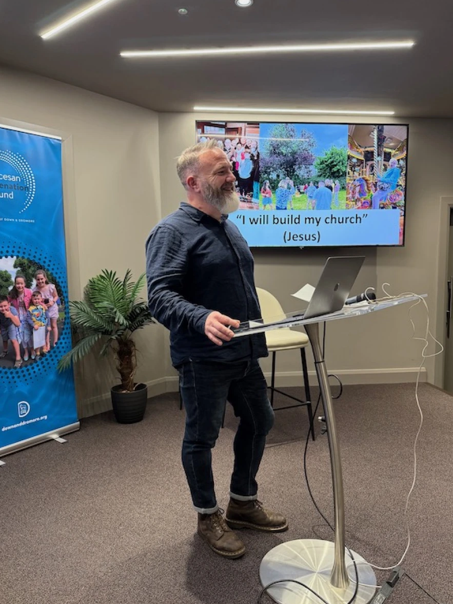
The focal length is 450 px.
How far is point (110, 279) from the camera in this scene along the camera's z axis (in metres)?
3.47

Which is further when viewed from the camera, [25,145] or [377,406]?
[377,406]

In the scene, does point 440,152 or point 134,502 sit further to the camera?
point 440,152

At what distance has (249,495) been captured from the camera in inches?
76.3

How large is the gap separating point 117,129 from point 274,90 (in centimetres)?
132

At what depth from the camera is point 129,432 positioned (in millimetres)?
3212

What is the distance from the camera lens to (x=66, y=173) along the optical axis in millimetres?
3381

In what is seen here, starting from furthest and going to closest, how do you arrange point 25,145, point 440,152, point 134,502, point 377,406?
point 440,152 > point 377,406 > point 25,145 > point 134,502

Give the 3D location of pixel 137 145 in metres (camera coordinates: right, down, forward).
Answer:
(-0.77, -1.35, 3.92)

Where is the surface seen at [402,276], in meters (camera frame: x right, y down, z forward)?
(1.72, -0.25, 4.41)

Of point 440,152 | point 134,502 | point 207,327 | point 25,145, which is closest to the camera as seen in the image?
point 207,327

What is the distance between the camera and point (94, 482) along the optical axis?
247 centimetres

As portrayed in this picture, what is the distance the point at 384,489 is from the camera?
7.61 feet

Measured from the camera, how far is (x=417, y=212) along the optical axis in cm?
437

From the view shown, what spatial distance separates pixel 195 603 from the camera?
1.53 meters

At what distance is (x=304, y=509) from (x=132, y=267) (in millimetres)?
2559

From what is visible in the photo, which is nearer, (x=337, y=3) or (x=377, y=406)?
(x=337, y=3)

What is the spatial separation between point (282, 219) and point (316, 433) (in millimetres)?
1884

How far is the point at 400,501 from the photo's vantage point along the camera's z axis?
220 centimetres

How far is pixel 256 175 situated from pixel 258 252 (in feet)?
2.28

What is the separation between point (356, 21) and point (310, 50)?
0.40 m

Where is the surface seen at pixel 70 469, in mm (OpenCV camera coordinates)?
(-916, 986, 2629)

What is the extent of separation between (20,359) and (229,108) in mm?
2669
